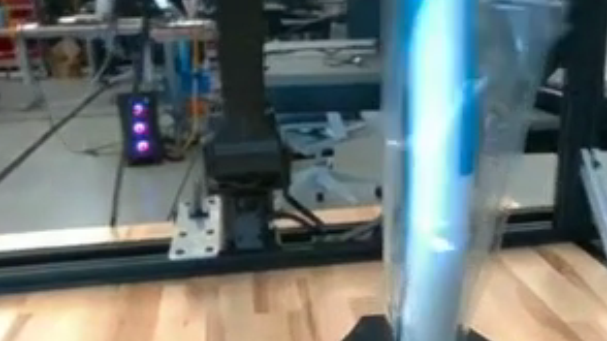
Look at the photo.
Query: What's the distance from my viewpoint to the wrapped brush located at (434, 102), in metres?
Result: about 0.080 metres
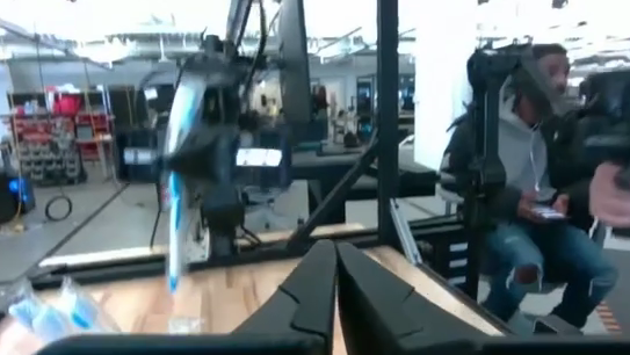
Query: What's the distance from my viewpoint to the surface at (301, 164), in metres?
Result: about 1.115 metres
